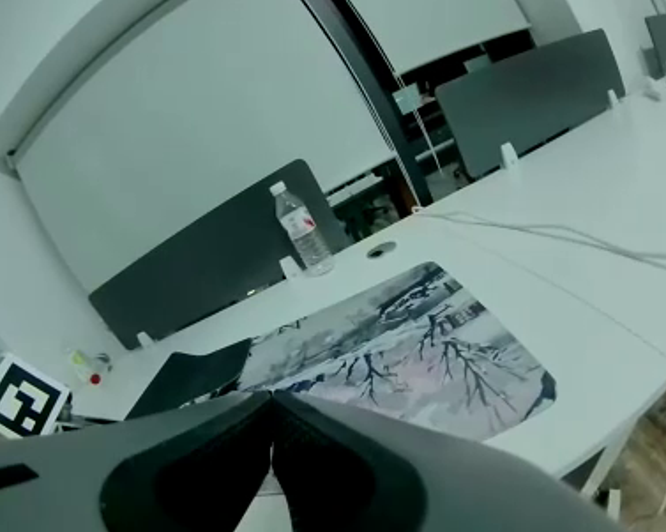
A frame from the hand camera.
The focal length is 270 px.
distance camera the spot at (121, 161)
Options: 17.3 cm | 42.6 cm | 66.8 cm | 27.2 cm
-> 66.8 cm
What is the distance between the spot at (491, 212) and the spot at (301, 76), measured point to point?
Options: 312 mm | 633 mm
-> 633 mm
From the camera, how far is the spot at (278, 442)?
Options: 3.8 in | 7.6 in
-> 3.8 in
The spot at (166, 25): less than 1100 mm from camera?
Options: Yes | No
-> Yes
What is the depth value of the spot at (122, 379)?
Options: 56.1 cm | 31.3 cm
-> 56.1 cm
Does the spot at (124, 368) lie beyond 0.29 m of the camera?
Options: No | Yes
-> Yes
